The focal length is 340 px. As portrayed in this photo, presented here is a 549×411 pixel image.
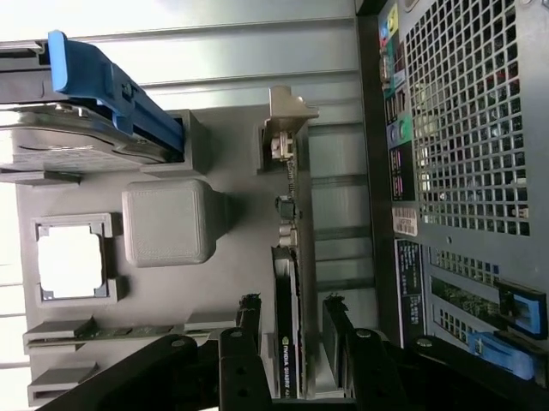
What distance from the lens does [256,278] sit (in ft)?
0.83

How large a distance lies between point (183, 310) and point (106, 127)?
0.547ft

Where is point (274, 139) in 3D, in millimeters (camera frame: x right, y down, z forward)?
(0, -38, 184)

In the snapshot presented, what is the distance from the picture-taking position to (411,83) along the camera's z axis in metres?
0.20

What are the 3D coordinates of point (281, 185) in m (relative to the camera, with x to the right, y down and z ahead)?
(0.006, -0.018, 0.253)

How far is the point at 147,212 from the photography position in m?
0.11

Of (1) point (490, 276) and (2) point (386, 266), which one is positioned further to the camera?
(2) point (386, 266)

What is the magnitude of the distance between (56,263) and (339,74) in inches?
9.70

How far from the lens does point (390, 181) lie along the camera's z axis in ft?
0.79

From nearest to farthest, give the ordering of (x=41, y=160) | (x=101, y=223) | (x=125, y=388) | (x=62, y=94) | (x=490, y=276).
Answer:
1. (x=125, y=388)
2. (x=62, y=94)
3. (x=490, y=276)
4. (x=41, y=160)
5. (x=101, y=223)

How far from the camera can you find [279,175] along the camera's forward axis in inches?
9.93

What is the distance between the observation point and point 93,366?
248 mm

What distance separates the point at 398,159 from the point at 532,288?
12.5cm

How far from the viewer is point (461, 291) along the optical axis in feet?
0.59

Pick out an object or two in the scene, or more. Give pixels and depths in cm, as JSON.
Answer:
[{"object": "gpu", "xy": [286, 291], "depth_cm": 17.8}, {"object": "grey block", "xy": [167, 223], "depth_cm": 11.1}]

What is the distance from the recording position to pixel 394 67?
21.8cm

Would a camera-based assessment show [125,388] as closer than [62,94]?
Yes

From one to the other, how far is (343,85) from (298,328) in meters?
0.18
